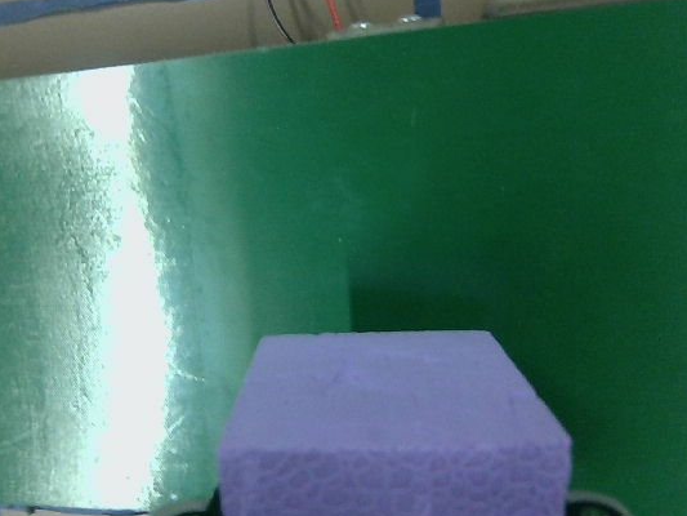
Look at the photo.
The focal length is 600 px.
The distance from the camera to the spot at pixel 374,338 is 6.1 inches.
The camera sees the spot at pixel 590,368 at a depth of 7.0 inches.
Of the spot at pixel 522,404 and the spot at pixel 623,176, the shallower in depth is the spot at pixel 522,404.
